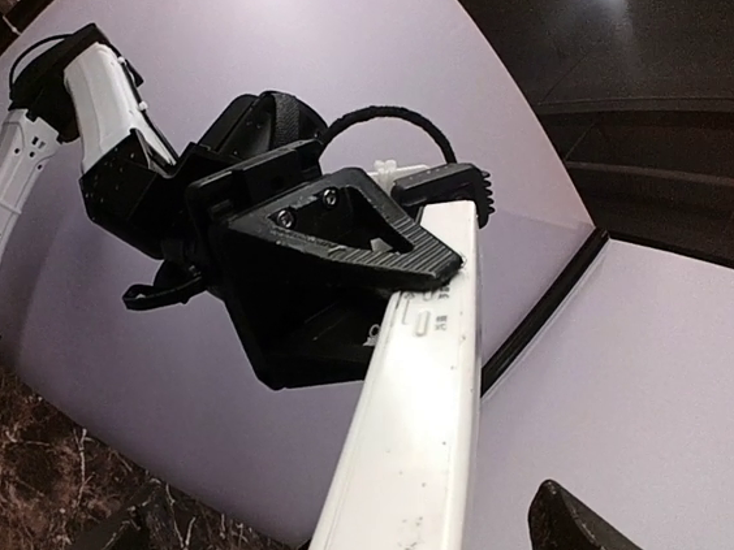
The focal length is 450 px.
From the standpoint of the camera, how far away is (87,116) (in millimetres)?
298

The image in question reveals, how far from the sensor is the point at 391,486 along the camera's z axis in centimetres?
7.0

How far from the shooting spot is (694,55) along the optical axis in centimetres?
188.6

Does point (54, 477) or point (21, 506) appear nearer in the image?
point (21, 506)

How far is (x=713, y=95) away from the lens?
1.927m

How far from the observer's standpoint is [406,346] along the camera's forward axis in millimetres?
103

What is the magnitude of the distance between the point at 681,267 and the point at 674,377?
24.4 centimetres

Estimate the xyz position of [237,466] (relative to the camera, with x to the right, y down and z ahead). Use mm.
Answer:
(-224, 333, 706)

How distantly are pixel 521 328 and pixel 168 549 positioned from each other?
0.758m

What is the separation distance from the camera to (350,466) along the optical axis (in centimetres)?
7.6

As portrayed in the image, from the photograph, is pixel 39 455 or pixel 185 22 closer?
pixel 39 455

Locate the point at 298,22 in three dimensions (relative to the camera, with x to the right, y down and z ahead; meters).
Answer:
(-0.098, -0.375, 0.585)

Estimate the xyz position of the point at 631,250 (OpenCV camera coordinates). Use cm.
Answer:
(56.5, -5.5, 83.7)

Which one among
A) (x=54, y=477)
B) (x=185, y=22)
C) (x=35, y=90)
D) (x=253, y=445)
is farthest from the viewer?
(x=253, y=445)

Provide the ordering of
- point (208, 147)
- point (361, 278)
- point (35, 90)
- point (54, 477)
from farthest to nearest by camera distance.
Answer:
point (54, 477), point (35, 90), point (208, 147), point (361, 278)

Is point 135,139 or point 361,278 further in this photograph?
point 135,139

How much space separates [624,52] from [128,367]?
9.846 ft

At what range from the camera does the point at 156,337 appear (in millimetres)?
609

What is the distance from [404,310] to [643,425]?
670mm

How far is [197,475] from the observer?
677 millimetres

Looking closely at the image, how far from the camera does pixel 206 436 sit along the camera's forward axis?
671 millimetres

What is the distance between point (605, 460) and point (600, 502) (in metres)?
0.070

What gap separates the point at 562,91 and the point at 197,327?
3.047 m
